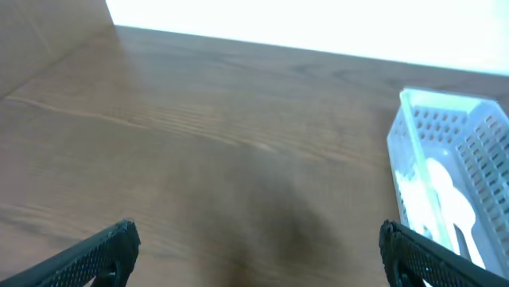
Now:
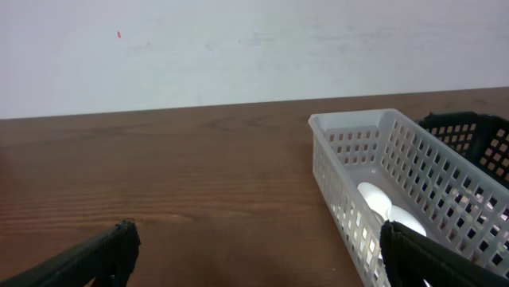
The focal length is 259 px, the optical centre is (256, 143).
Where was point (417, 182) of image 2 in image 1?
[486, 176]
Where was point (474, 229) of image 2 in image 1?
out of view
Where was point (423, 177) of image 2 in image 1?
[495, 174]
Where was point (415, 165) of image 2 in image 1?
[492, 161]
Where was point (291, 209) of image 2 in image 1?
[359, 165]
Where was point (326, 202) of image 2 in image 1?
[391, 168]
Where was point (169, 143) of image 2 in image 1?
[262, 80]
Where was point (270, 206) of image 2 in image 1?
[342, 158]
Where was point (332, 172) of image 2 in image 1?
[408, 147]
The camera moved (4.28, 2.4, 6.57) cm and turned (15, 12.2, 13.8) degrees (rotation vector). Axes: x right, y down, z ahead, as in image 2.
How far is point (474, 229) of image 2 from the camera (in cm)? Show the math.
Match in image 1: out of view, so can't triangulate
Depth by eye ≈ 25.2 cm
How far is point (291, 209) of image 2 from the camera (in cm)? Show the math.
Match in image 1: (359, 165)
Lens distortion: small
With the camera's turn undone = (359, 165) rotated by (-15, -12.2, -13.8) degrees = (313, 213)
Disparity in x = 313 - 291 = 22 px
Pixels from centre = 313 - 256 = 57 px
Depth = (focal length · move right - pixels from centre · move ahead) / disparity = (259 · 4.28 - 57 · 6.57) / 22 = (1108.52 - 374.49) / 22 = 734.03 / 22 = 33.4 cm
